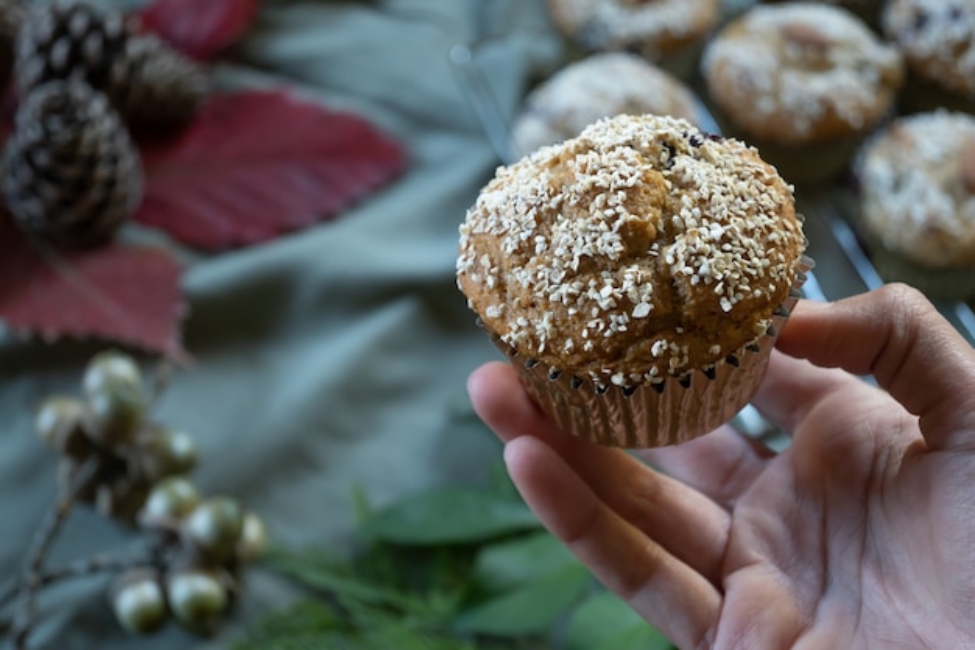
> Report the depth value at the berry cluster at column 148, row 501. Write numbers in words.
Forty-five centimetres
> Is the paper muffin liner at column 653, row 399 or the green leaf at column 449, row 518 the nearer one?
The paper muffin liner
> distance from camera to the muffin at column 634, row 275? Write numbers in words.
Thirty-five centimetres
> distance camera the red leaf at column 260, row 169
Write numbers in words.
Fifty-three centimetres
